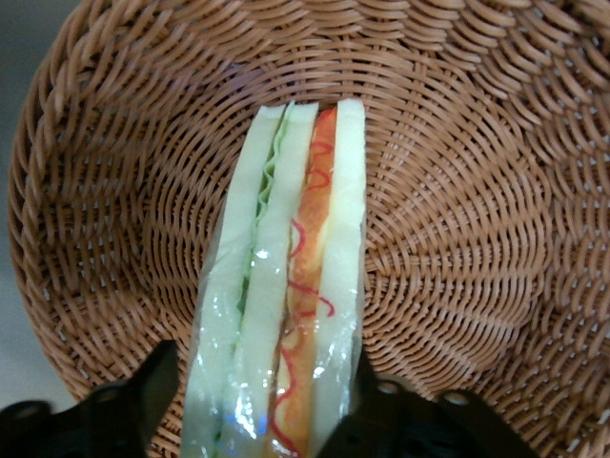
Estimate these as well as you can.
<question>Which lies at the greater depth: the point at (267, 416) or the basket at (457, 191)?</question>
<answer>The basket at (457, 191)</answer>
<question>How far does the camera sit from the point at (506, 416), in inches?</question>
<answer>7.6 inches</answer>
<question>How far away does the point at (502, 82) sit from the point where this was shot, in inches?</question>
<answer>6.0 inches</answer>
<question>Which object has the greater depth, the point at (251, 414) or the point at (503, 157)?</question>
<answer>The point at (503, 157)</answer>
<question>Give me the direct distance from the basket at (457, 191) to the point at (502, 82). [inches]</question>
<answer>1.9 inches</answer>
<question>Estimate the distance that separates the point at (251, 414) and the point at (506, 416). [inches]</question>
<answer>6.2 inches</answer>
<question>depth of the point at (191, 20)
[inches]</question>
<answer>5.6 inches</answer>
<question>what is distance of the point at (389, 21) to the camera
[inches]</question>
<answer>5.9 inches</answer>
